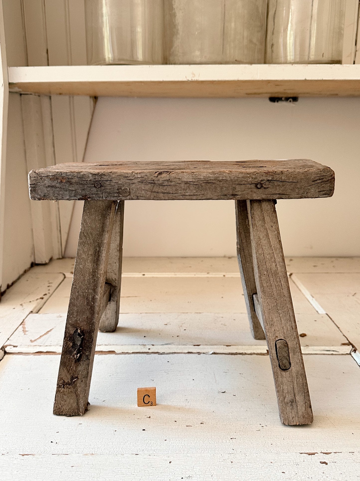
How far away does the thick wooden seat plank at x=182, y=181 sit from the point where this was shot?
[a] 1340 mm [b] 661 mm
b
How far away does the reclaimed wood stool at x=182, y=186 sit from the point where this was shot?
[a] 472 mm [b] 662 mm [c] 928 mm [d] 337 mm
b
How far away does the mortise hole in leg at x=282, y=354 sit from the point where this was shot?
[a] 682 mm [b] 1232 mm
a
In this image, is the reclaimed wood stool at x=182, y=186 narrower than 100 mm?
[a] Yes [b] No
b
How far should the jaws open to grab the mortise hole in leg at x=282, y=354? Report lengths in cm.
1.3 cm.
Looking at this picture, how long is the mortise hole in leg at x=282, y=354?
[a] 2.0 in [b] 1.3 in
b
